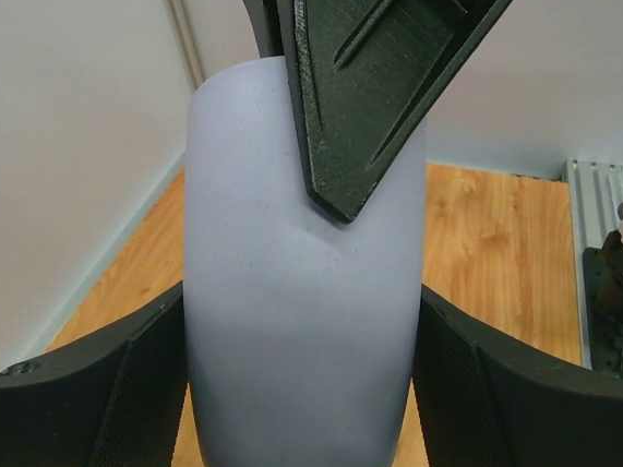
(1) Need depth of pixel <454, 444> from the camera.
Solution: roughly 10.4 centimeters
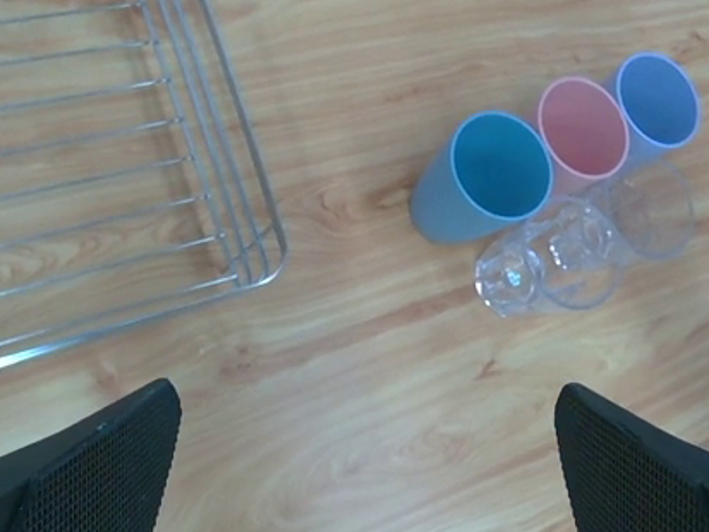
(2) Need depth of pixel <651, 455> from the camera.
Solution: roughly 9.9 centimeters
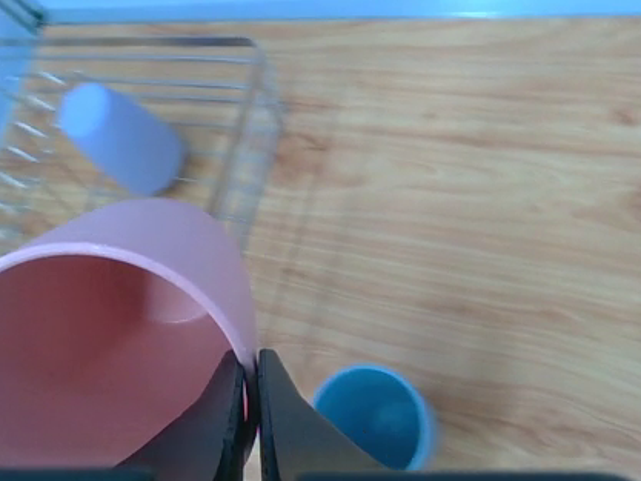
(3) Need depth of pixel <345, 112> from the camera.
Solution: roughly 57.4 centimeters
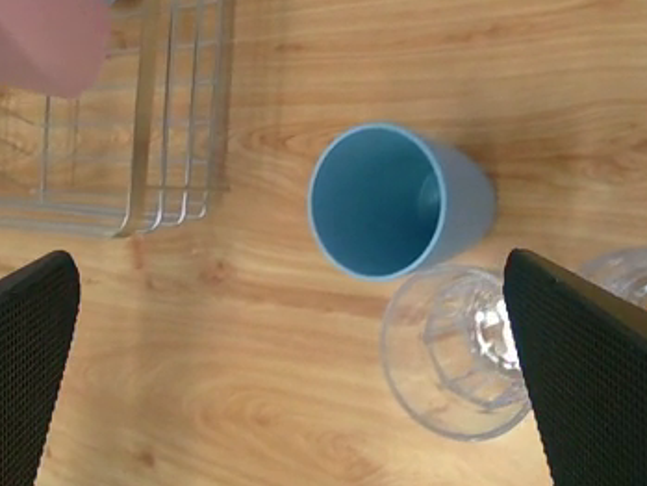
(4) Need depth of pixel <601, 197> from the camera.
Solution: roughly 39.6 centimeters
